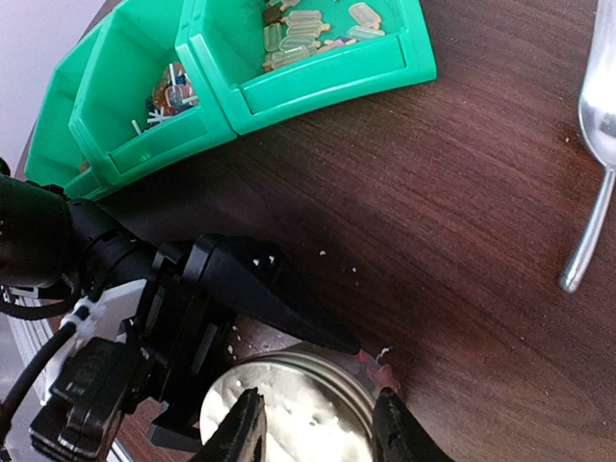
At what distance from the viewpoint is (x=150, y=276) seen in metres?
0.140

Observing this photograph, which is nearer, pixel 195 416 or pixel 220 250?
pixel 220 250

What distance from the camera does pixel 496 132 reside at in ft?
0.532

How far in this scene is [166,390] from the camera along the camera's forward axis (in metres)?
0.156

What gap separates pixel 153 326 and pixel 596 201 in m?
0.224

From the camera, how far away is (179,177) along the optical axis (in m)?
0.247

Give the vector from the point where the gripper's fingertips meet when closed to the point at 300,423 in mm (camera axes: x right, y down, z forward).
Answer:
(-6, 18, 15)

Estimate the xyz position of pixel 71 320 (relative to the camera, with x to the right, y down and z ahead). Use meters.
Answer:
(-0.088, 0.033, 0.093)

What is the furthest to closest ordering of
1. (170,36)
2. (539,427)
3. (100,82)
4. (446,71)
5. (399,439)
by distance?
(170,36)
(100,82)
(446,71)
(539,427)
(399,439)

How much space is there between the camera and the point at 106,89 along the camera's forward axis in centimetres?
21.3

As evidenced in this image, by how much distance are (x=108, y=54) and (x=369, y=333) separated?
296mm

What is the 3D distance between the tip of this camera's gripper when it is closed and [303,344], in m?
0.055

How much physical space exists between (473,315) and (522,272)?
35mm

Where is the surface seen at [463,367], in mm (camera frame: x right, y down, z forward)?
(79, 73, 149)

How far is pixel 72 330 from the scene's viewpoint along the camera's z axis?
91 mm

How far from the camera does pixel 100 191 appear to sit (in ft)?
0.759

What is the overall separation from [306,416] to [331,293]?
8.5cm

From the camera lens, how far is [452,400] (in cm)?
14.8

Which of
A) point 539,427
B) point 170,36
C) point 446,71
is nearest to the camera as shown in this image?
point 539,427

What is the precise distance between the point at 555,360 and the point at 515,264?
0.059m

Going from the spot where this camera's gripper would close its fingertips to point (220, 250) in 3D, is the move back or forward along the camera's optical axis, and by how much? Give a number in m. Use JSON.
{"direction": "forward", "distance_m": 0.040}

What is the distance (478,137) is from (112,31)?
1.010 feet

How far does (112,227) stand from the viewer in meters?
0.174

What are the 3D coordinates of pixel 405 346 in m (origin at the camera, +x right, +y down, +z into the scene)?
(0.050, 0.063, 0.163)

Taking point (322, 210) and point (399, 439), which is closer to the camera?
point (399, 439)

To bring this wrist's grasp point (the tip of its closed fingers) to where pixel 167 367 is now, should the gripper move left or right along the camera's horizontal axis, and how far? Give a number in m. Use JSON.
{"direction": "left", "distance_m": 0.075}

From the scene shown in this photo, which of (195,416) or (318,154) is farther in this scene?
(318,154)
